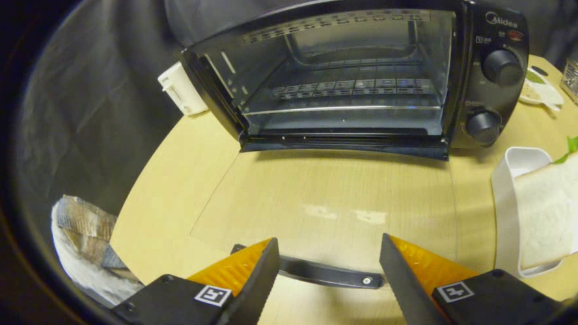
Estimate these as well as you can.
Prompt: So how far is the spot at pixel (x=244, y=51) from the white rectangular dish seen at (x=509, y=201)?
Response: Roughly 14.3 inches

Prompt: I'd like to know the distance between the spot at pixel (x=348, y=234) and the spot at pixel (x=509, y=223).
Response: Roughly 6.3 inches

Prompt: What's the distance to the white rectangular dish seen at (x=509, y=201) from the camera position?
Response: Roughly 4.1 inches

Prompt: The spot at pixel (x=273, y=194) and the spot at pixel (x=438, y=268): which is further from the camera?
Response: The spot at pixel (x=273, y=194)

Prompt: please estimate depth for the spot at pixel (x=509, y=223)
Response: Roughly 3.8 inches

